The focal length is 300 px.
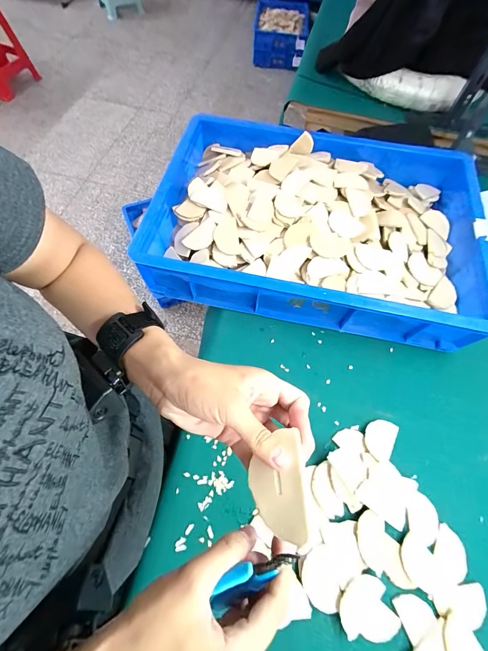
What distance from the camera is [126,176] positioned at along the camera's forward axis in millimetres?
1773

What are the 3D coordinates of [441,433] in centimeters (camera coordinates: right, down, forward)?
(32.2, 17.5, 49.8)

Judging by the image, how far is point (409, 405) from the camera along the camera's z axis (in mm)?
513

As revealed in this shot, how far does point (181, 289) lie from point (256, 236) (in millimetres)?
172

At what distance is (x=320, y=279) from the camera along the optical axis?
1.644ft

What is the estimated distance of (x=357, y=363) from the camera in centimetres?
54.1

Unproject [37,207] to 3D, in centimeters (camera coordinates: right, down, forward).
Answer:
(-14.7, -8.4, 20.9)

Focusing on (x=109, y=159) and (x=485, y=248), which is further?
(x=109, y=159)

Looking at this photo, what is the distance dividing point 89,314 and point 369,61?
45.54 inches

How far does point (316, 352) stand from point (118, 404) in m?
0.374

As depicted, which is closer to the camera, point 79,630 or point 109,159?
point 79,630

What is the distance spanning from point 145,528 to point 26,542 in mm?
190

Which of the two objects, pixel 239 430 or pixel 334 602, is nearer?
pixel 239 430

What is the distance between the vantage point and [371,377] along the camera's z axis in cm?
53.3

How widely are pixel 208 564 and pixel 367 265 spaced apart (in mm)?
473

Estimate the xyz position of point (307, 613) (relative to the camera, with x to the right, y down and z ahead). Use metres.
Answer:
(0.080, 0.358, 0.390)

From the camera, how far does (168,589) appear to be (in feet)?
0.627

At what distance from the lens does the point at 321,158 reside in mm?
622

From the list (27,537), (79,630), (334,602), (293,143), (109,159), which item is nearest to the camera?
(27,537)

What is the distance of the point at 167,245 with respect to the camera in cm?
57.3

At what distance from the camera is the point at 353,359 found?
1.782 feet

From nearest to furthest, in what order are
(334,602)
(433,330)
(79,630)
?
(79,630)
(334,602)
(433,330)

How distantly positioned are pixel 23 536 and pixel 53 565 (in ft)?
0.127
